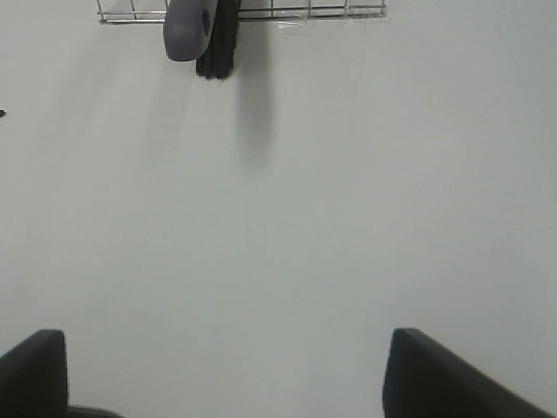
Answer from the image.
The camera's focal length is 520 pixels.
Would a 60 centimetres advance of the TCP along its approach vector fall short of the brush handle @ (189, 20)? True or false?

False

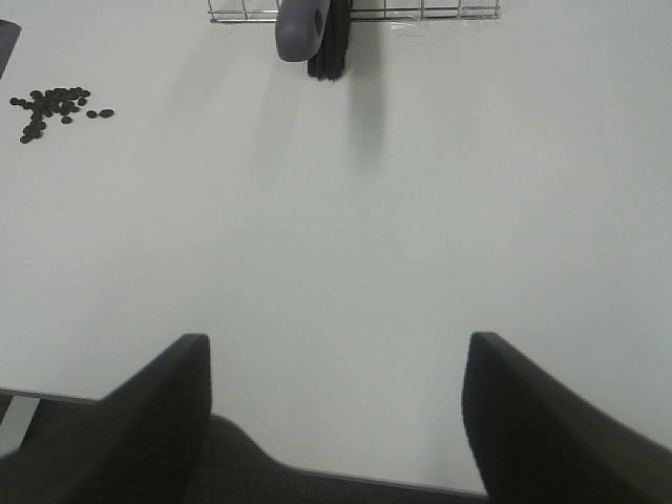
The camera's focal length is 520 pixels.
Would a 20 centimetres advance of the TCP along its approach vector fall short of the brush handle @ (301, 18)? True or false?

True

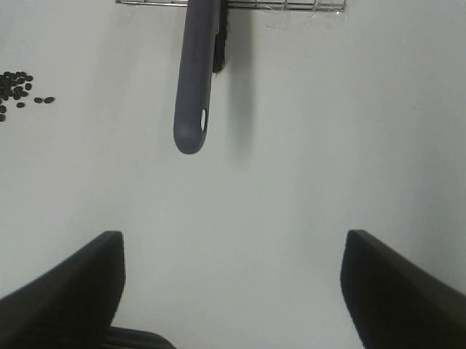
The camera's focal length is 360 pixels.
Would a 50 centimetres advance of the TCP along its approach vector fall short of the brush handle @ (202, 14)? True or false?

False

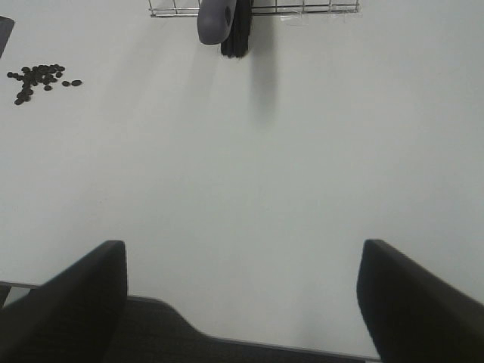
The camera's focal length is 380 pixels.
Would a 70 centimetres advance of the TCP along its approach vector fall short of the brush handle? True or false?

False

